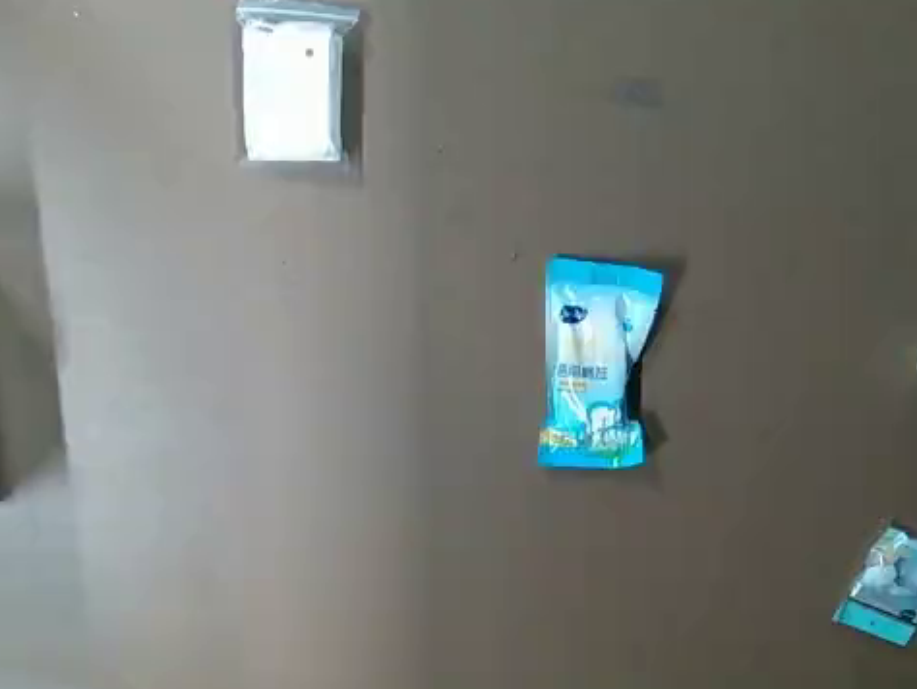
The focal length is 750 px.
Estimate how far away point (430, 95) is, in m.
0.586
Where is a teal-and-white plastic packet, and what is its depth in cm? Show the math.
Position in the image: (600, 304)
Opposite edges: (587, 467), (607, 264)
Size in the image = √((607 - 587)² + (467 - 264)²) = 204 px
Physical size ≈ 16.8 cm
Distance = focal length × physical size / size in the image = 750 × 16.8 / 204 = 61.8 cm
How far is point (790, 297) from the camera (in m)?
0.615
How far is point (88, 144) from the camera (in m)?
0.604
